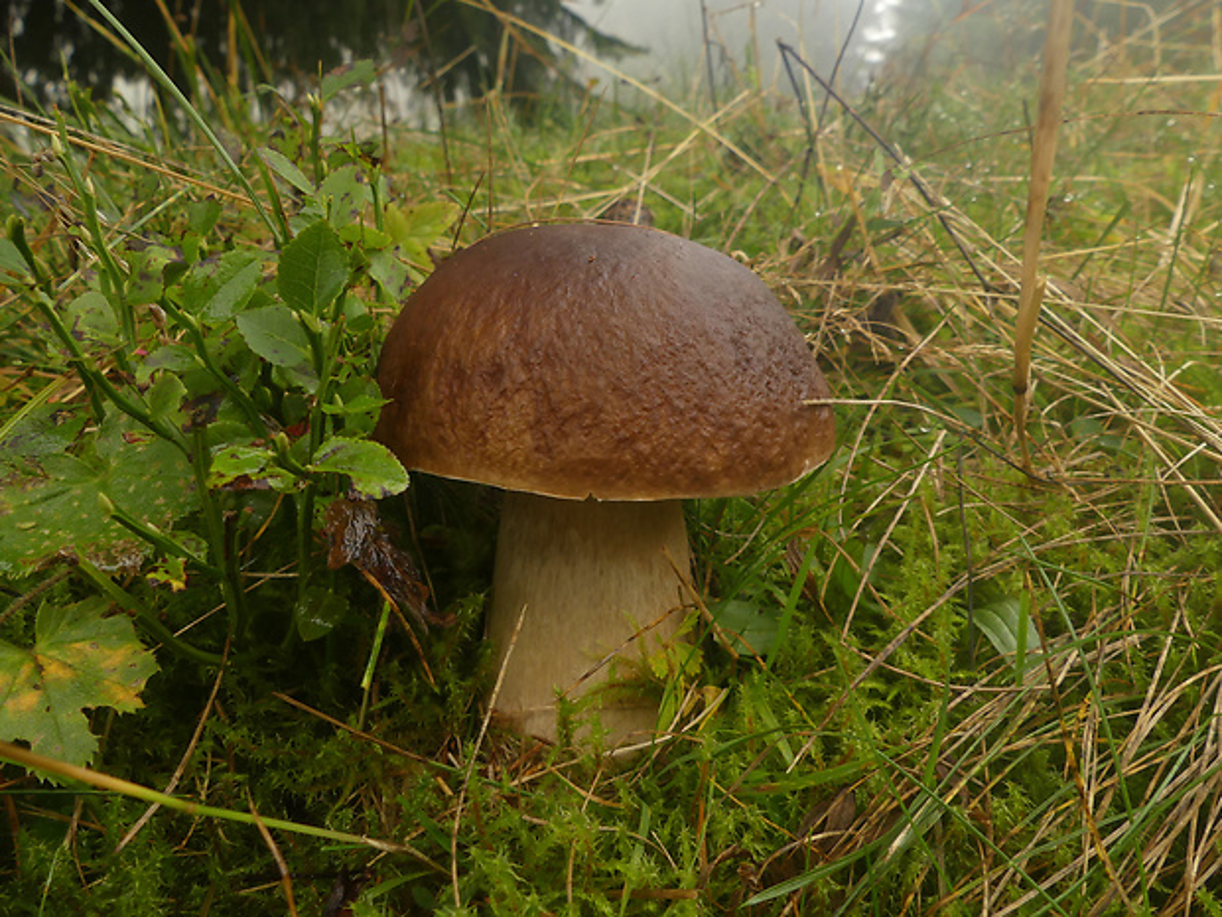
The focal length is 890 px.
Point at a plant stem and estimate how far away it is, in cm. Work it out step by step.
Location: (146, 618)
Opposite edges: (77, 563), (219, 665)
Apparent size = sqrt((219 - 77)^2 + (665 - 563)^2) = 175 px
Actual size ≈ 4.2 cm
Distance from the camera = focal length * actual size / apparent size = 890 * 4.2 / 175 = 21.4 cm
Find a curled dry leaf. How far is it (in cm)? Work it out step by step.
Location: (377, 557)
Opposite edges: (330, 505), (440, 626)
Apparent size = sqrt((440 - 330)^2 + (626 - 505)^2) = 164 px
Actual size ≈ 4.0 cm
Distance from the camera = focal length * actual size / apparent size = 890 * 4.0 / 164 = 21.7 cm
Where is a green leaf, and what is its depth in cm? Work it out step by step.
Location: (363, 466)
Opposite edges: (320, 448), (407, 484)
Apparent size = sqrt((407 - 320)^2 + (484 - 448)^2) = 94 px
Actual size ≈ 2.0 cm
Distance from the camera = focal length * actual size / apparent size = 890 * 2.0 / 94 = 18.9 cm
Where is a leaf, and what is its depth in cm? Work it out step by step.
Location: (314, 269)
Opposite edges: (300, 310), (326, 223)
Apparent size = sqrt((326 - 300)^2 + (310 - 223)^2) = 91 px
Actual size ≈ 2.0 cm
Distance from the camera = focal length * actual size / apparent size = 890 * 2.0 / 91 = 19.6 cm
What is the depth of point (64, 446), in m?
0.21
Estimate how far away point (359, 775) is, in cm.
25.9
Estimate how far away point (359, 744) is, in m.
0.26
